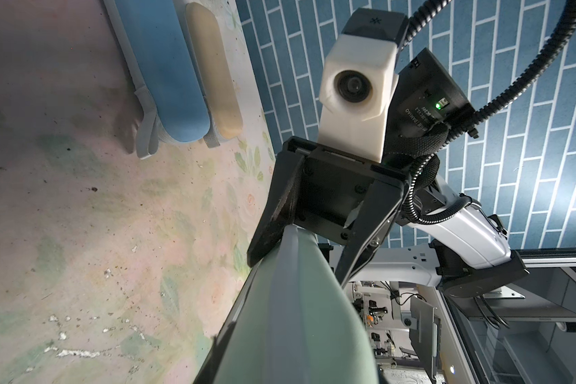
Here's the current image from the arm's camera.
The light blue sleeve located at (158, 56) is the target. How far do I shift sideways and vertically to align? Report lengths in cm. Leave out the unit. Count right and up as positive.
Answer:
(-13.8, 10.0)
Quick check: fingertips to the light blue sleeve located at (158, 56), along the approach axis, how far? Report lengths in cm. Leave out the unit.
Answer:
21.3
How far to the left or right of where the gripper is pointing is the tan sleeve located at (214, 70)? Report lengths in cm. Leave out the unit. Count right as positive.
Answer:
-11.0
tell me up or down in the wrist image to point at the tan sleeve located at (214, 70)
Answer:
up
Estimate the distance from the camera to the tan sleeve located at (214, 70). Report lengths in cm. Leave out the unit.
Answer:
33.3
